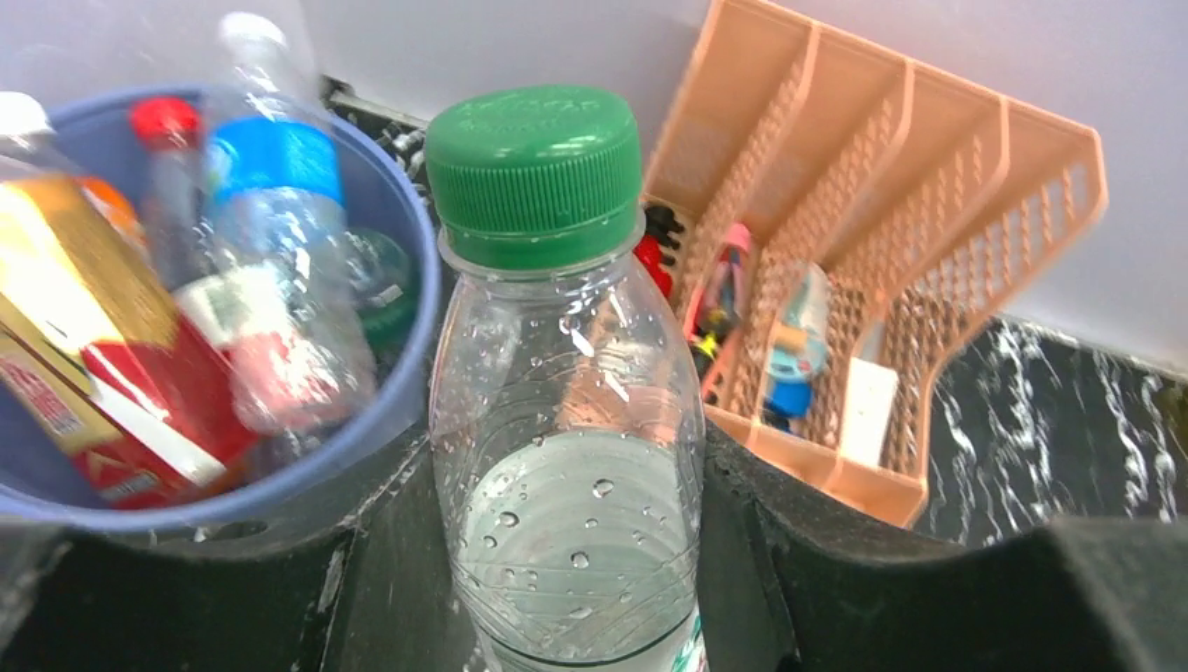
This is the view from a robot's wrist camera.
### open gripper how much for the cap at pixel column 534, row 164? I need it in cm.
3.3cm

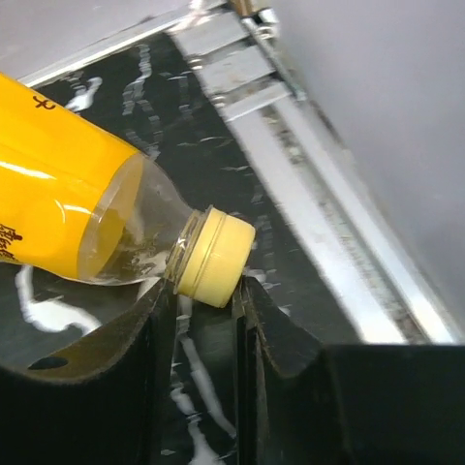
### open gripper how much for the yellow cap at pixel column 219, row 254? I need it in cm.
1.7cm

